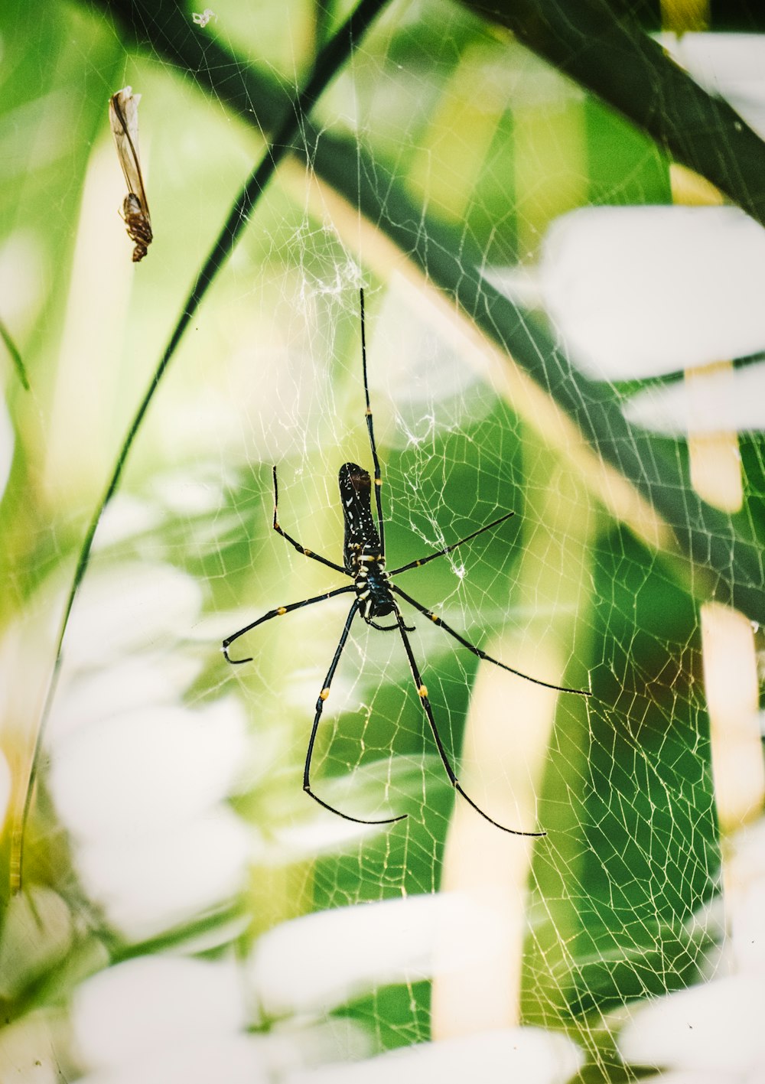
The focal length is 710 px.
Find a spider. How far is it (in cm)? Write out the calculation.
Location: (379, 597)
Edges: (361, 293), (405, 813)
Span in pixels = √((405 - 361)² + (813 - 293)²) = 522 px
True span ≈ 12.5 cm
Distance = focal length · true span / span in pixels = 710 · 12.5 / 522 = 17.0 cm
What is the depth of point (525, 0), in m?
0.187
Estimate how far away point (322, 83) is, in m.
0.198
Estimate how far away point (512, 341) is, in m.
0.197
